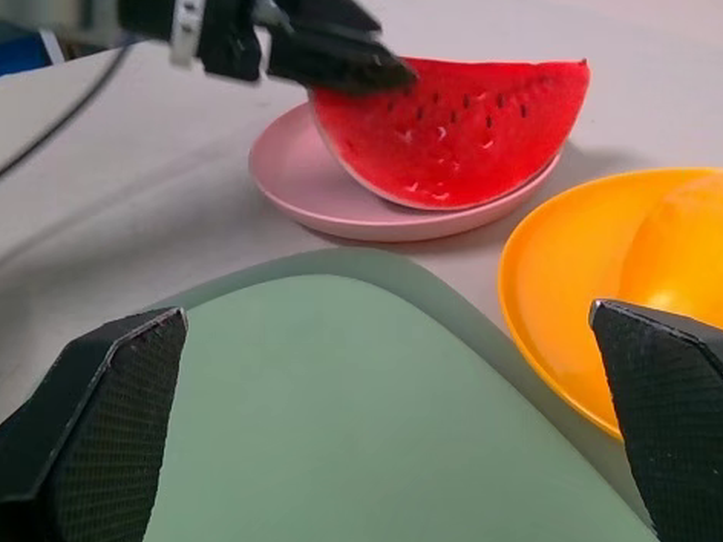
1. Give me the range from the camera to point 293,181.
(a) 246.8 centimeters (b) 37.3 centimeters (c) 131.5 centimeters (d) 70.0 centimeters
b
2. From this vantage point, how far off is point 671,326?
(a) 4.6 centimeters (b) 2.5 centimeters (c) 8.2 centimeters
c
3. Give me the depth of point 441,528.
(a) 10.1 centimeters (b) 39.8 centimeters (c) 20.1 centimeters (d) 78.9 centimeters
c
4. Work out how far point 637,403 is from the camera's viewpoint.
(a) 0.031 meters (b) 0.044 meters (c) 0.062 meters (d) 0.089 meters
d
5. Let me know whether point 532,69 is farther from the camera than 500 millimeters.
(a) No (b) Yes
a
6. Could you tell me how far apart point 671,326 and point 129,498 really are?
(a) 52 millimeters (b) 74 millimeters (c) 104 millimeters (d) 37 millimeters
b
